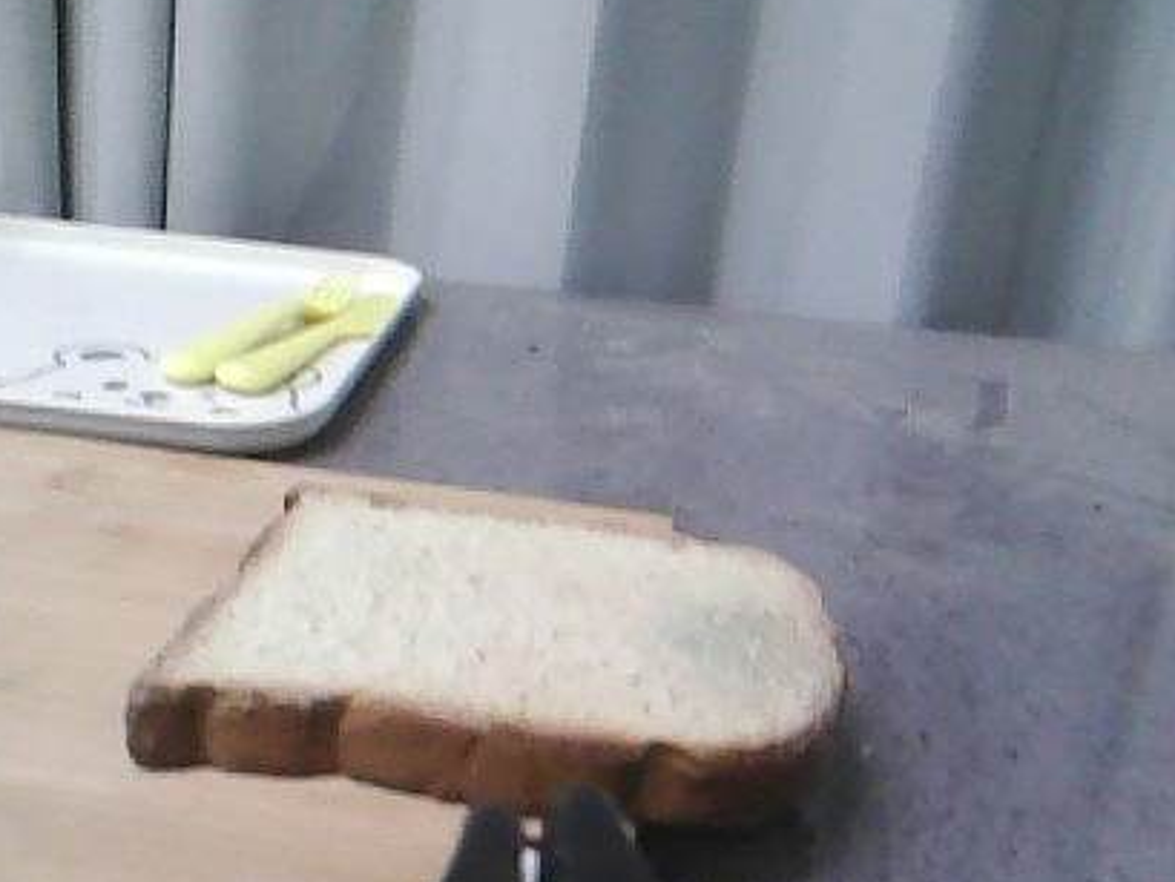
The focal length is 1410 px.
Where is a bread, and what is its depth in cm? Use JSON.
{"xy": [449, 653], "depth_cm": 29.3}
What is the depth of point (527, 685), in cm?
28.5
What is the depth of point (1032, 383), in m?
0.650
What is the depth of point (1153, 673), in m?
0.385
